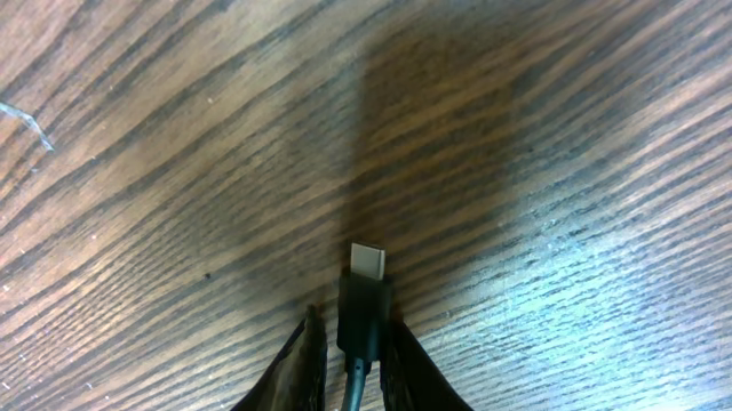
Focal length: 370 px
Prompt: Which lies at a shorter distance from the camera: the spot at pixel column 304, row 319 or the spot at pixel column 483, row 104?
Response: Pretty sure it's the spot at pixel column 483, row 104.

Prompt: How much more depth does the spot at pixel column 198, row 295 have than the spot at pixel column 547, row 190?
Response: Around 2.4cm, I think.

Prompt: How far away does the spot at pixel column 145, row 249 sit from the point where this was shot?
Response: About 9.6cm.

